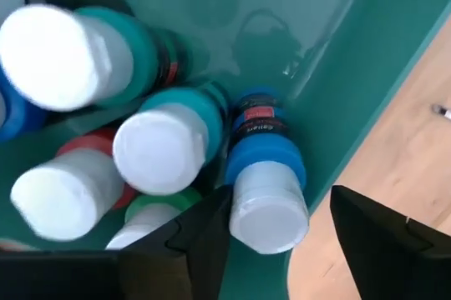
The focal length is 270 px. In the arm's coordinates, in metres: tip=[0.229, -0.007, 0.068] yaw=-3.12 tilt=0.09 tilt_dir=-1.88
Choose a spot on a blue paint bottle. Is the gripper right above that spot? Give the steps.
Blue paint bottle: pixel (264, 180)
Spot straight below the gripper: (284, 199)
Gap right in the picture ≈ -0.009 m
Gap up in the picture ≈ 0.015 m
Picture right, in the arm's axes = (cos(yaw), sin(yaw)) = (cos(-3.12), sin(-3.12)) = (-1.000, -0.022)
Picture up, in the arm's axes = (-sin(yaw), cos(yaw)) = (0.022, -1.000)
Move = gap right * picture right + gap up * picture up = -0.009 * (-1.000, -0.022) + 0.015 * (0.022, -1.000) = (0.009, -0.015) m
Target = tip + move = (0.229, -0.007) + (0.009, -0.015) = (0.238, -0.022) m
Length of the move = sqrt(0.009^2 + (-0.015)^2) = 0.017 m
Lined up (within 0.02 m)? 0.017 < 0.02, so yes
